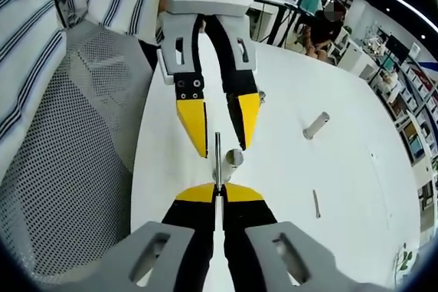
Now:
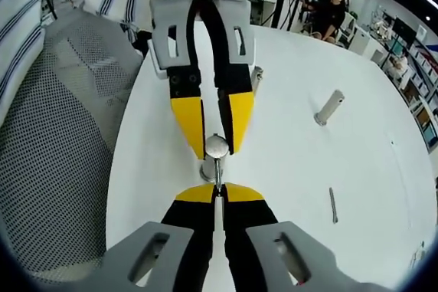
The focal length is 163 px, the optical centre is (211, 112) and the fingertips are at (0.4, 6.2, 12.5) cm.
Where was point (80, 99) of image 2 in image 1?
[90, 101]
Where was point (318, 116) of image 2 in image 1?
[306, 132]
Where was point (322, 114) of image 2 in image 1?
[310, 130]
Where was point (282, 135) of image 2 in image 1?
[276, 146]
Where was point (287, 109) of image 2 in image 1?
[281, 125]
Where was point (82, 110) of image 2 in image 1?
[93, 114]
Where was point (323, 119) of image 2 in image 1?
[310, 134]
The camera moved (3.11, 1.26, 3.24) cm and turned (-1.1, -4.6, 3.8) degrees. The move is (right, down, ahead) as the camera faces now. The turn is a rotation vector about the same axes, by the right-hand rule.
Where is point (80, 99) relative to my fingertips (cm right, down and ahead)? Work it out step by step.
In image 1: (90, 101)
Lens distortion: too large to triangulate
Depth by eye: about 16.4 cm
Right of the camera: about -17.4 cm
Down from the camera: about -1.7 cm
From the fingertips = (right, down, depth) - fingertips = (-17.4, -1.7, 16.4) - (0.4, 6.2, 12.5) = (-17.8, -7.9, 3.9) cm
Between the fingers? no
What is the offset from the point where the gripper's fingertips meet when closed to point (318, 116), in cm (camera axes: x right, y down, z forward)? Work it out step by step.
In image 1: (306, 132)
Lens distortion: too large to triangulate
Depth by eye: about 22.9 cm
Right of the camera: about 17.8 cm
Down from the camera: about 0.7 cm
From the fingertips = (right, down, depth) - fingertips = (17.8, 0.7, 22.9) - (0.4, 6.2, 12.5) = (17.4, -5.5, 10.4) cm
Between the fingers? no
